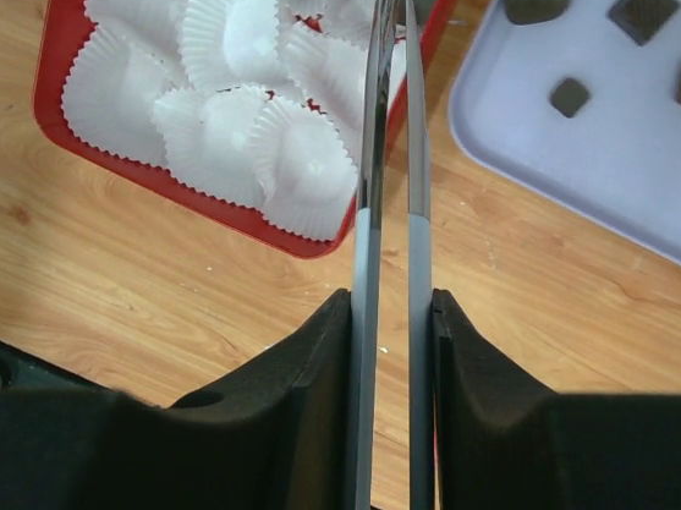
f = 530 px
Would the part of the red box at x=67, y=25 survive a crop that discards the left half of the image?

no

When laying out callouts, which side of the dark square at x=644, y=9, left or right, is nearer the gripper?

left

